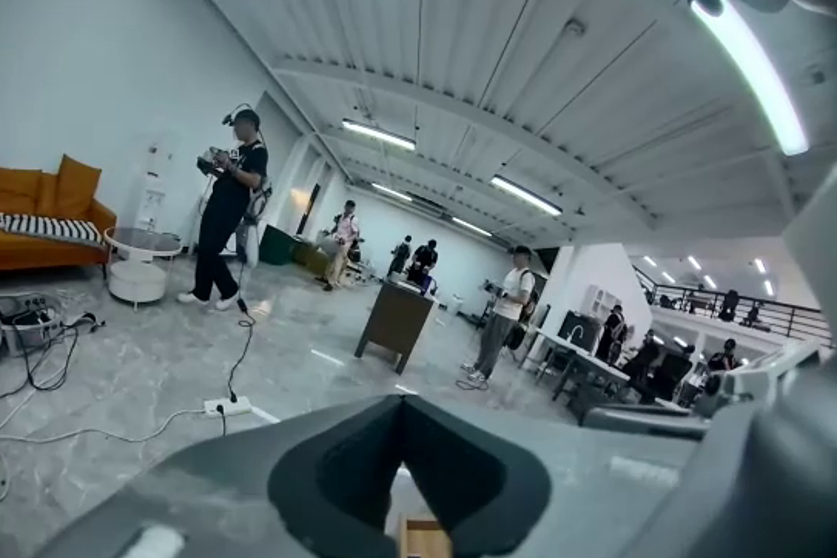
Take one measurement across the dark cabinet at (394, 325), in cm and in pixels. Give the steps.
True size: about 43.6 cm
Endpoints: (371, 316), (418, 336)
Size in pixels = sqrt((418 - 371)^2 + (336 - 316)^2) = 51 px
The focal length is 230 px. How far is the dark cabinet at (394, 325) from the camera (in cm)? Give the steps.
Depth = focal length * true size / size in pixels = 230 * 43.6 / 51 = 196.6 cm
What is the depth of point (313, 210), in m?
4.66
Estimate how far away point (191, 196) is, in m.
2.19
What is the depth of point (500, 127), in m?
2.13
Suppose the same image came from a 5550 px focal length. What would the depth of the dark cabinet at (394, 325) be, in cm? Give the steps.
Depth = focal length * true size / size in pixels = 5550 * 43.6 / 51 = 4744.7 cm
